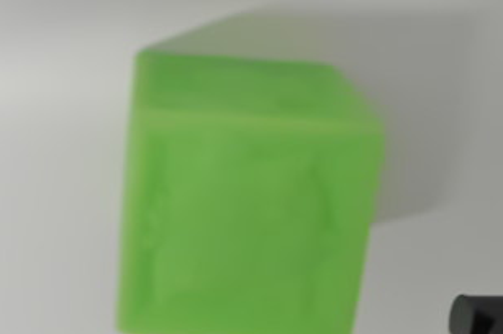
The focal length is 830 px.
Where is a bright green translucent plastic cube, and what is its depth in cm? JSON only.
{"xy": [256, 157], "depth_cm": 17.9}
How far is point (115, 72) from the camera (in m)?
0.226
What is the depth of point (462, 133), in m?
0.230
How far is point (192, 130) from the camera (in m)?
0.178
